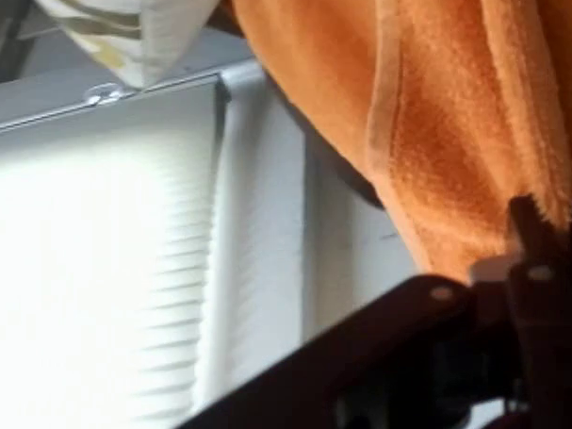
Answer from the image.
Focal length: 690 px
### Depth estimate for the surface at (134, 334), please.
77.5 cm.

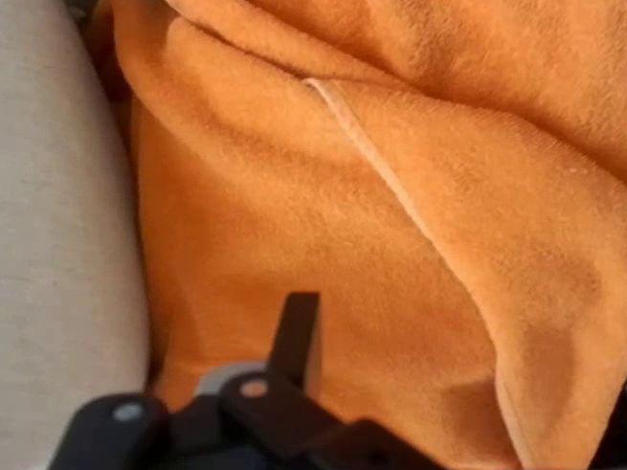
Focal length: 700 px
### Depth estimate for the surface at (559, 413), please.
35.9 cm.

